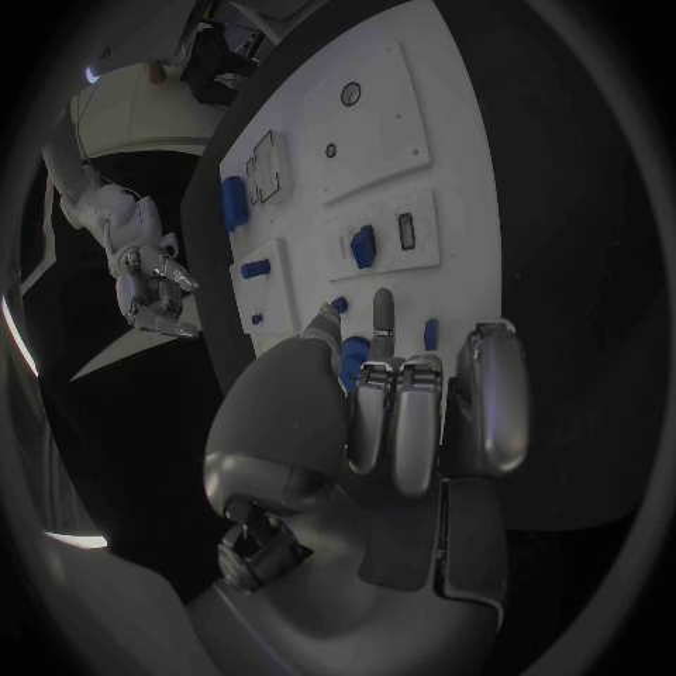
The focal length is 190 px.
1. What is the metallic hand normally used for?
Grasping and handling objects.
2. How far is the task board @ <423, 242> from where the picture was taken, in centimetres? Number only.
14.0
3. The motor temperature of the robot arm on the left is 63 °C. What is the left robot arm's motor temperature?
The left robot arm's motor temperature is 63 °C.
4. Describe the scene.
A metallic robotic hand reaches over a white board holding several blue parts and panels with cutouts. Another robotic hand and arm are visible to the left. The surroundings are dark, and the view is curved by a wide-angle lens.
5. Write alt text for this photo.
A fisheye view of a robotic hand working over a white board with blue parts.
